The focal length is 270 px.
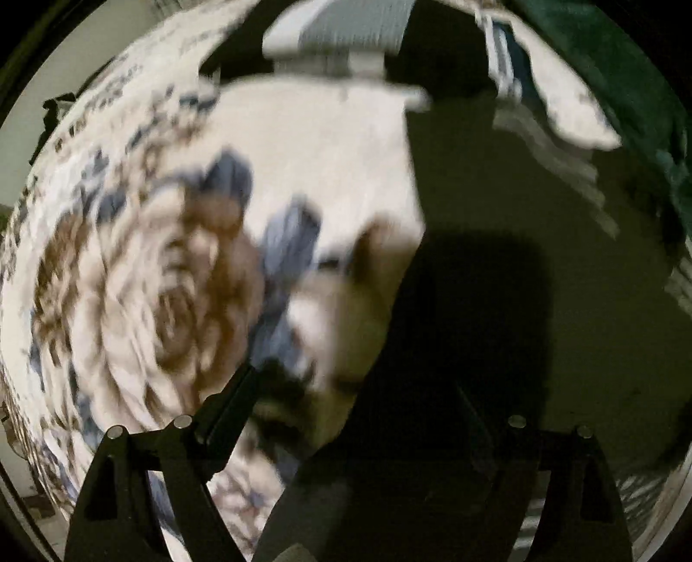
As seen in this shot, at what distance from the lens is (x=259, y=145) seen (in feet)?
0.455

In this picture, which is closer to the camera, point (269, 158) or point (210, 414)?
point (210, 414)

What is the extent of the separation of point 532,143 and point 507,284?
107mm

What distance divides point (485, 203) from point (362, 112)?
9.2 centimetres

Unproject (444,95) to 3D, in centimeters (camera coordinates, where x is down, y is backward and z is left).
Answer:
(-13.4, -13.5, -6.6)

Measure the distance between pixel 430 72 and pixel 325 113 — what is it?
7.8cm

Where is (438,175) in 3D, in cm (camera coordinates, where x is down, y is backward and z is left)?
(-6.5, -13.1, -5.0)

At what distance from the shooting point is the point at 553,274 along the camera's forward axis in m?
0.112

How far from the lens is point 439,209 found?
0.421 feet

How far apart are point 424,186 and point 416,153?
23mm

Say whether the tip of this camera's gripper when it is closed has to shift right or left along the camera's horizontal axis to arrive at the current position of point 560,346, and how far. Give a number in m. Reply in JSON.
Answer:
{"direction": "right", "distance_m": 0.111}

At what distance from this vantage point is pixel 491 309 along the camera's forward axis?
115 millimetres

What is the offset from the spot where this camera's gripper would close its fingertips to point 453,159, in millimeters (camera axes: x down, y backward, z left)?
(-112, 0, -61)

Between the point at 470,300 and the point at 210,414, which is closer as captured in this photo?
the point at 210,414

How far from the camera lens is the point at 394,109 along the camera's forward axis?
137 millimetres

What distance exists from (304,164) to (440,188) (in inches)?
2.96

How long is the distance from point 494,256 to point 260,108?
173mm

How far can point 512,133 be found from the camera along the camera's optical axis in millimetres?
128

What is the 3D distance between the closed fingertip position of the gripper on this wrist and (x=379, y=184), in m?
0.094

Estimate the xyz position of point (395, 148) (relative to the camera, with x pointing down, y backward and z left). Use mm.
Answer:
(-82, -134, -28)

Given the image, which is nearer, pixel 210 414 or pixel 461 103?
pixel 210 414

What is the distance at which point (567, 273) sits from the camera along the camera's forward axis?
0.110 m

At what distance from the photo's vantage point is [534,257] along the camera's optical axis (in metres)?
0.116

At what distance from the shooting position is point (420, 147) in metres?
0.134
